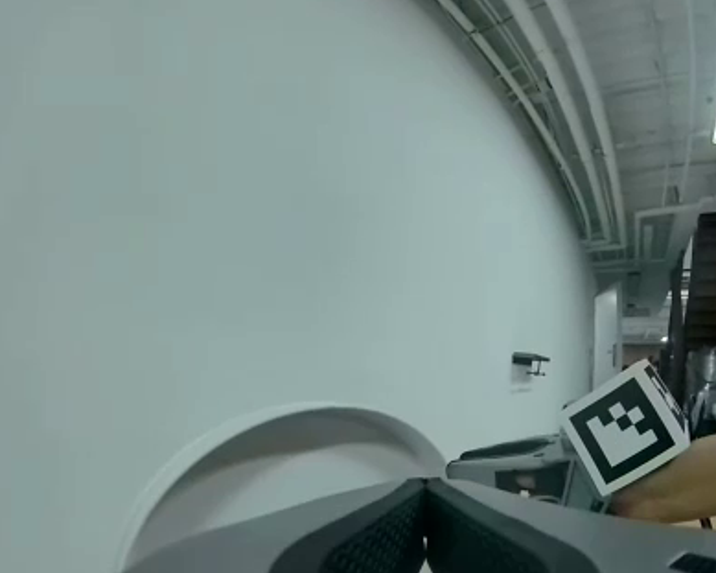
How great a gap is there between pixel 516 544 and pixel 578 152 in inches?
89.58

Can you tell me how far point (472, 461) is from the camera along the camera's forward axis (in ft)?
0.64

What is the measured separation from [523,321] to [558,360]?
799 millimetres

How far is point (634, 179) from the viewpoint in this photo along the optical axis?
1825mm

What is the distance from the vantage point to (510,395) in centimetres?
101.2

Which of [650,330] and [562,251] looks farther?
[650,330]

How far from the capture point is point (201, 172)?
433 mm

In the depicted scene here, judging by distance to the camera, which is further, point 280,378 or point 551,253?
point 551,253

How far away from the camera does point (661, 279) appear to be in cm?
264.3

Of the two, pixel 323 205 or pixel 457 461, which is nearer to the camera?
pixel 457 461

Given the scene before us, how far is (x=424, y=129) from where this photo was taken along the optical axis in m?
0.82

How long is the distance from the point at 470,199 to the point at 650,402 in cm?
95.2

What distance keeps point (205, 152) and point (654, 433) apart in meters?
0.63

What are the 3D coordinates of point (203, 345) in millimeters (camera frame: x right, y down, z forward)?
(-232, 79, 398)

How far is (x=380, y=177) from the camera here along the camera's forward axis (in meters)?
0.67

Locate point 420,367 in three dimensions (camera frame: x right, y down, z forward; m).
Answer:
(0.156, 0.205, 0.675)

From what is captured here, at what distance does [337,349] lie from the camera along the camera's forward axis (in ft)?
1.76

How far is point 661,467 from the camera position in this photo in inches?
3.16

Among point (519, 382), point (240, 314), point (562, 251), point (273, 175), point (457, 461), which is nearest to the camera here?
point (457, 461)

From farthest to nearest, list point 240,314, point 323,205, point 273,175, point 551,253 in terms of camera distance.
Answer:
point 551,253 > point 323,205 > point 273,175 > point 240,314

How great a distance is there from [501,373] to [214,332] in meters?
1.00

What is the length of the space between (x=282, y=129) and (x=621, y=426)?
2.127 feet

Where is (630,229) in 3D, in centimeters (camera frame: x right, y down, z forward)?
(296.1, -81.5, 225.3)
